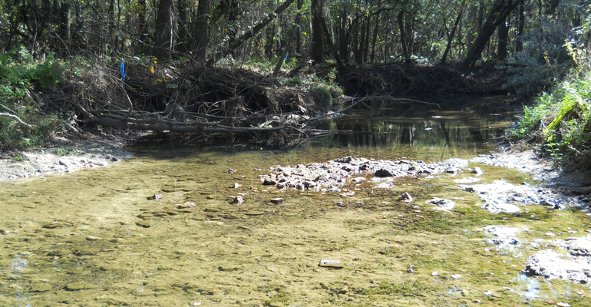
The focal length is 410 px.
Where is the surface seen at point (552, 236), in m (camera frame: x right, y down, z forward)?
(2.04, 0.66, 3.29)

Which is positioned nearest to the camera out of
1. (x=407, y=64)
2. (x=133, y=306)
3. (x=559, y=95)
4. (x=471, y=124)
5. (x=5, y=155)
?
(x=133, y=306)

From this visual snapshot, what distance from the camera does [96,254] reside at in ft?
10.4

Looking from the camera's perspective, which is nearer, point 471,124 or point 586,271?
point 586,271

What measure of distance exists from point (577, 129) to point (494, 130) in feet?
14.7

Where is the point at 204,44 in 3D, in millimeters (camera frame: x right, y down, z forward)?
(-2507, -3014, 11414)

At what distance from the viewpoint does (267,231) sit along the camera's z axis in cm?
363

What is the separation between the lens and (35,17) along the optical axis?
418 inches

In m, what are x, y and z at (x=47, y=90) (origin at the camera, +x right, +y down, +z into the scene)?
(-4.55, -1.15, 7.58)

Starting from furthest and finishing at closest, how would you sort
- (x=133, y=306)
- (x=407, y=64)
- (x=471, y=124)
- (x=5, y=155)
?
(x=407, y=64)
(x=471, y=124)
(x=5, y=155)
(x=133, y=306)

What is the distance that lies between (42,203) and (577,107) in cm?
655

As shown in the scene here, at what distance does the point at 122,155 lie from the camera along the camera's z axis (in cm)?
696

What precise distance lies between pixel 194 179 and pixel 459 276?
12.0ft

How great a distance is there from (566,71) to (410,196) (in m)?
8.74

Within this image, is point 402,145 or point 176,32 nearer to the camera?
point 402,145

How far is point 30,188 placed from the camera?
498cm

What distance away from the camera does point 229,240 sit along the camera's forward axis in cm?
344

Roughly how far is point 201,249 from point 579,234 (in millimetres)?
3011

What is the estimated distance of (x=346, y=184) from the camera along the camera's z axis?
5113 mm

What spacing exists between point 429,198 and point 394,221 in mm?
833

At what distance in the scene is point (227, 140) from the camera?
8.97m

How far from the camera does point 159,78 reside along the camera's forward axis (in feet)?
28.7
